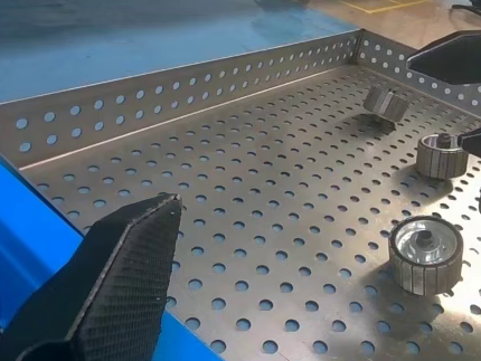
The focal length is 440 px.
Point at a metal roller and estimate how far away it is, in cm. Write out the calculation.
Position in the image: (441, 155)
Edges: (416, 156), (468, 156)
Span in the image = 468 − 416 = 52 px
Actual span ≈ 3.5 cm
Depth = focal length × actual span / span in the image = 440 × 3.5 / 52 = 29.6 cm
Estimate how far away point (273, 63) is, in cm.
37.3
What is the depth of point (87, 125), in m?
0.257
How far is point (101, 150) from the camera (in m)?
0.264
